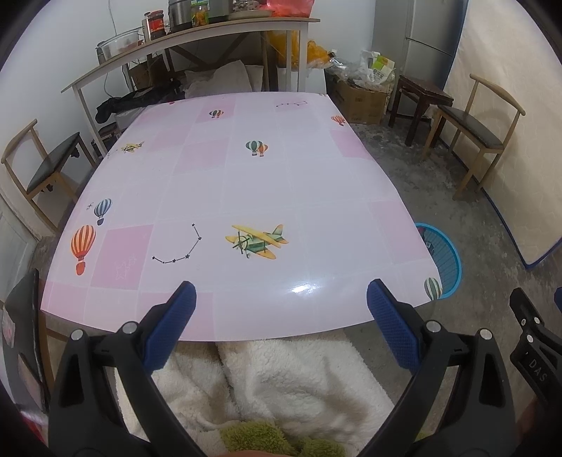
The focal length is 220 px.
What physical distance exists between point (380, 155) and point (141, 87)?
175.5cm

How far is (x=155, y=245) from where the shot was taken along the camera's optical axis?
242 millimetres

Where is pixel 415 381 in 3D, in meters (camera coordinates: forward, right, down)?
(0.041, 0.038, 0.044)

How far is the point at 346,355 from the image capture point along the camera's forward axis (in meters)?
0.18

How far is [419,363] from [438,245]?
0.70 meters

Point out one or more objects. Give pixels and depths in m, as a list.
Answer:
- table [245,183]: 0.310 m

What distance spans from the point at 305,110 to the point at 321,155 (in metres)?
0.20

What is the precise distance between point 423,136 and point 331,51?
1085 mm

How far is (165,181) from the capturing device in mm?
317

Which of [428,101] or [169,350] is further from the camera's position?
[428,101]

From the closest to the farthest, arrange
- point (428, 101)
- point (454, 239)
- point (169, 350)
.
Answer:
point (169, 350), point (454, 239), point (428, 101)

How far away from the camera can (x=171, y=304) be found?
0.08 meters

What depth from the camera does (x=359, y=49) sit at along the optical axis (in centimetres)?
149.2

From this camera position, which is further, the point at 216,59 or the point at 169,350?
the point at 216,59

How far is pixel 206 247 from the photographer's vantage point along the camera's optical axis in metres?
0.24

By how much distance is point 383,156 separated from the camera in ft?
3.72

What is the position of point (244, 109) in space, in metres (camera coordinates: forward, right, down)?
(0.481, -0.094, -0.294)

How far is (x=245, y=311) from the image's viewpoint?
7.84 inches
